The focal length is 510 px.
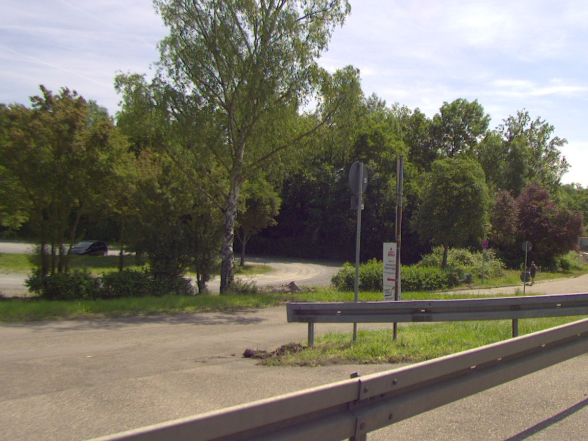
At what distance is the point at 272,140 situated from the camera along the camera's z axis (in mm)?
17249

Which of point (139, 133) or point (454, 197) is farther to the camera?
point (454, 197)

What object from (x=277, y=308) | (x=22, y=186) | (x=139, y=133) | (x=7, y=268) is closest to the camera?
(x=277, y=308)

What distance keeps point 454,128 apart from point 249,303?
51.2 meters

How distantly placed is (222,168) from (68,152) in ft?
26.3

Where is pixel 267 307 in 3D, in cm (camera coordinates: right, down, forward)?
(-77, 255, 1549)

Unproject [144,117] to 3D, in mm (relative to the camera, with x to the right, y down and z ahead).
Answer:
(-5156, -3461, 18141)

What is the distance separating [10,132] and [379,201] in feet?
109

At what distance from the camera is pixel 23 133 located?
2202 cm

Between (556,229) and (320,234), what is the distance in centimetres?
2388

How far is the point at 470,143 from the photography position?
60641 mm

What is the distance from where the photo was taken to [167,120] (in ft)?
55.8

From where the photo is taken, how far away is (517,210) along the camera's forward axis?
1954 inches

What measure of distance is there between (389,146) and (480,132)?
1620cm

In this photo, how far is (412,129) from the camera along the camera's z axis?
6390 centimetres

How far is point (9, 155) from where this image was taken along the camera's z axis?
2224 centimetres

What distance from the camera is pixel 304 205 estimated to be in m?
53.9

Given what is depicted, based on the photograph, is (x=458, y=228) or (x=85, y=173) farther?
(x=458, y=228)

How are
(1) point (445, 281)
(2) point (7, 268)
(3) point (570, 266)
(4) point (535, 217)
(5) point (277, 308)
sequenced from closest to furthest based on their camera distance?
(5) point (277, 308)
(1) point (445, 281)
(2) point (7, 268)
(4) point (535, 217)
(3) point (570, 266)

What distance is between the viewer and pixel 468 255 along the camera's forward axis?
4036 cm

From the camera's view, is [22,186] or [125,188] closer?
[22,186]

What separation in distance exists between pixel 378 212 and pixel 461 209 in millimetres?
15342

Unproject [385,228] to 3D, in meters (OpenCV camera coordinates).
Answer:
(8.96, 0.76, 48.72)
